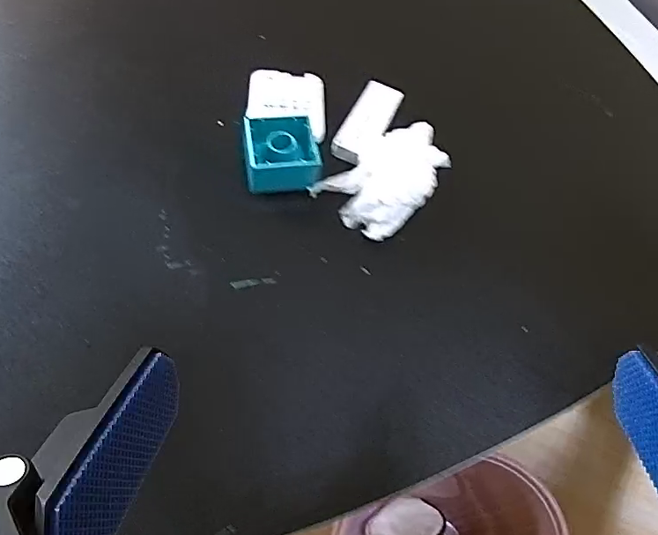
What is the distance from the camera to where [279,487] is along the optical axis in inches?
7.52

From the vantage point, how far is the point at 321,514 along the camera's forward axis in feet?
0.616

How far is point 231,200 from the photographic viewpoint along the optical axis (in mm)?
251

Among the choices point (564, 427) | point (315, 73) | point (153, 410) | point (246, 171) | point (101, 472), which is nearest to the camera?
point (101, 472)

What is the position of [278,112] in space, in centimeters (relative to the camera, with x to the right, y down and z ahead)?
(-2.7, -7.9, 27.1)

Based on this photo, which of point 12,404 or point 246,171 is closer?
point 12,404

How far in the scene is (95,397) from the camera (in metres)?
0.196

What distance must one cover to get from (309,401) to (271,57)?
0.666 ft

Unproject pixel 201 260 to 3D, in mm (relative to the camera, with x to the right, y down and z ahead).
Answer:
(-56, -2, 233)

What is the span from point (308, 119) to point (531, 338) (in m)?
0.148

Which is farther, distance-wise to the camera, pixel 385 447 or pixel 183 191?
pixel 183 191

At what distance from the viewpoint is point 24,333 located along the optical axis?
0.202m

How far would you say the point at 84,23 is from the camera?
0.299m

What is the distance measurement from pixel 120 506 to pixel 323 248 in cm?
17.0

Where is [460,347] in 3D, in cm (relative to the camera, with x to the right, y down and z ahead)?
(5.7, 3.6, 23.1)

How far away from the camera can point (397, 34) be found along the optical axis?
336 mm

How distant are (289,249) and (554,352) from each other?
5.16 inches

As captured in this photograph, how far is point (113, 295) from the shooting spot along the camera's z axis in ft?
0.715

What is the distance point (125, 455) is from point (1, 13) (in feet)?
1.130

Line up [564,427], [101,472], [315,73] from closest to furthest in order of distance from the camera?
[101,472] → [315,73] → [564,427]

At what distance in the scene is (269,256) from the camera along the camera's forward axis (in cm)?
23.9

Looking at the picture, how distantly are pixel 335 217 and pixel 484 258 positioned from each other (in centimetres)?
7.5

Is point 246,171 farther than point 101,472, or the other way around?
point 246,171
